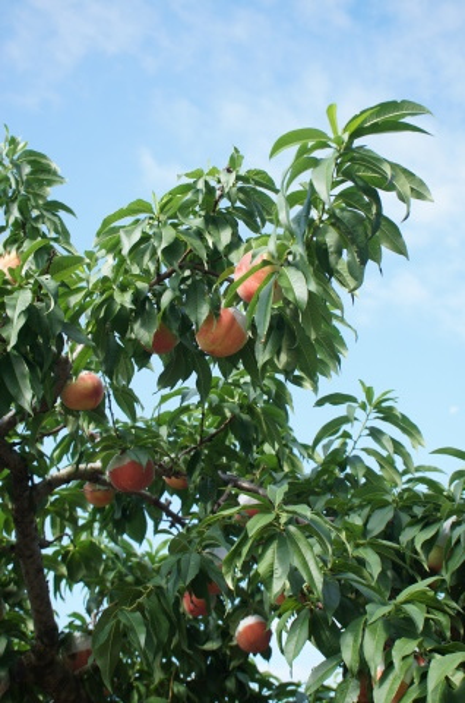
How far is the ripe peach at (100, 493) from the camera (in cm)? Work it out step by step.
Endpoints: (84, 495), (114, 495)
Actual span ≈ 9.9 cm
Span in pixels = 114 − 84 = 30 px
Focal length ≈ 980 px
Distance from the camera = focal length × actual span ÷ span in pixels = 980 × 9.9 ÷ 30 = 323.4 cm
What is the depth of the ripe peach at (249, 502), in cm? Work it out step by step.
Endpoints: (241, 494), (255, 515)
Actual span ≈ 7.0 cm
Span in pixels = √((255 − 241)² + (515 − 494)²) = 25 px
Distance from the camera = focal length × actual span ÷ span in pixels = 980 × 7.0 ÷ 25 = 274.4 cm
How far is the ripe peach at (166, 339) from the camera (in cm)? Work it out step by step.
Endpoints: (169, 328), (153, 353)
Actual span ≈ 7.0 cm
Span in pixels = √((169 − 153)² + (353 − 328)²) = 30 px
Distance from the camera = focal length × actual span ÷ span in pixels = 980 × 7.0 ÷ 30 = 228.7 cm
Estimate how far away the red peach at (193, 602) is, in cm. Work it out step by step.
Endpoints: (193, 593), (193, 617)
Actual span ≈ 7.2 cm
Span in pixels = 617 − 593 = 24 px
Distance from the camera = focal length × actual span ÷ span in pixels = 980 × 7.2 ÷ 24 = 294.0 cm
